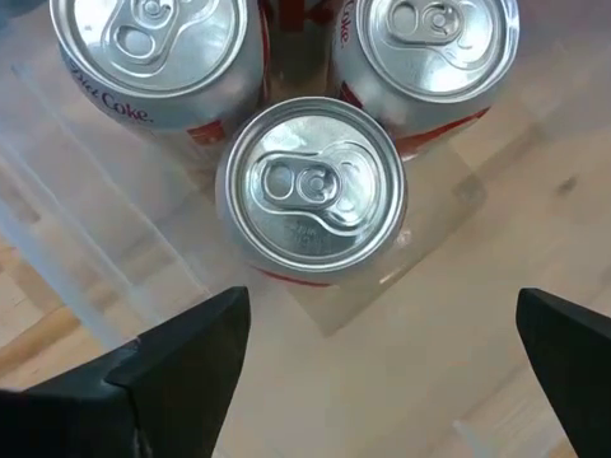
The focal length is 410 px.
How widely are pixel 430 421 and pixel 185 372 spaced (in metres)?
0.224

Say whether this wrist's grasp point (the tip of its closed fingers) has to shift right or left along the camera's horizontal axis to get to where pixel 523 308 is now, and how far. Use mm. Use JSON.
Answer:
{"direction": "right", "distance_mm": 34}

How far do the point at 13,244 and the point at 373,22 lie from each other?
0.230 metres

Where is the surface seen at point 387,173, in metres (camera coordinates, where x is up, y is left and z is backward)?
(0.018, -0.027, -0.130)

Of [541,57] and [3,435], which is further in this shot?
[541,57]

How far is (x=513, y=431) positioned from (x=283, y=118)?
249 mm

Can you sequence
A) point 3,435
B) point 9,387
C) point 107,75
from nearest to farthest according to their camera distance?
1. point 3,435
2. point 107,75
3. point 9,387

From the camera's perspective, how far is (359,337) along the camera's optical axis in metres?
0.250

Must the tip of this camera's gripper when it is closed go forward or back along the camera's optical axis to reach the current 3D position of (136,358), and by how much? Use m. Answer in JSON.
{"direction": "back", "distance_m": 0.038}

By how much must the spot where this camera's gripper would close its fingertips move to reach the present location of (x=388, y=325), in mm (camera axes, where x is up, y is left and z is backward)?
(-39, -30, -143)

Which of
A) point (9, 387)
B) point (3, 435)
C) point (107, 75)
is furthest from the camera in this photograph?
point (9, 387)

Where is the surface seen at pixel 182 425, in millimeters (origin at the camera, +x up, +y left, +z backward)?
(-34, 21, -74)

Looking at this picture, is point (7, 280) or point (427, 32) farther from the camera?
point (7, 280)

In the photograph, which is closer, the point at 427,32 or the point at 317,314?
the point at 427,32

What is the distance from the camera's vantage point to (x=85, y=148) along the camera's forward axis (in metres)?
0.248

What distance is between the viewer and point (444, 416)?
0.823ft

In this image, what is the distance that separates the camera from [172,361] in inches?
2.79

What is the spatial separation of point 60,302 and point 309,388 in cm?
15.1

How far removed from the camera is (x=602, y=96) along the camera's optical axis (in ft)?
0.847

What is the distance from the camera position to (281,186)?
0.434ft

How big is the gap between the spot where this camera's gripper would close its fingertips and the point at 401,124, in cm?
6.6

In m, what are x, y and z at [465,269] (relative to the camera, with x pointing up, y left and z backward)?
(-0.026, -0.102, -0.253)

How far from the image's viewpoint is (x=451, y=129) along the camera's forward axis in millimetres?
147

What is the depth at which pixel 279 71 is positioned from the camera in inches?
9.92

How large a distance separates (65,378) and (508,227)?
254 millimetres

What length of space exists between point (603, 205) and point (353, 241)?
0.738 feet

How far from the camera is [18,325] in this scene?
0.803 ft
